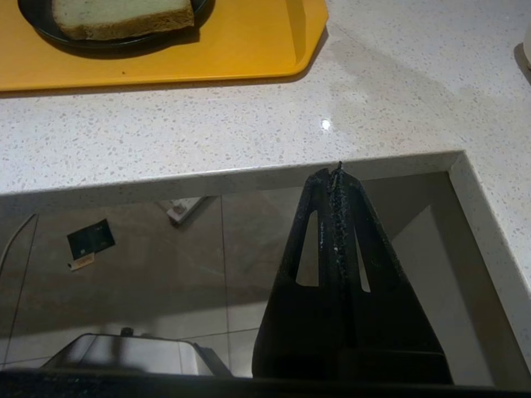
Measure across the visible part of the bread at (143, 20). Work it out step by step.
Actual size ≈ 12.8 cm
Edge pixels: (55, 20), (193, 20)
Size in pixels = 193 - 55 = 138 px
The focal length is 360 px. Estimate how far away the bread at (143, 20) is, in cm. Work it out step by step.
Depth = focal length · actual size / size in pixels = 360 · 12.8 / 138 = 33.4 cm
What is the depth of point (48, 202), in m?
0.300
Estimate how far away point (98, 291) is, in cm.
100.5
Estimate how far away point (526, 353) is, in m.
0.287
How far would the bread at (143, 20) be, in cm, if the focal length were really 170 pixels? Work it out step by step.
Depth = focal length · actual size / size in pixels = 170 · 12.8 / 138 = 15.8 cm
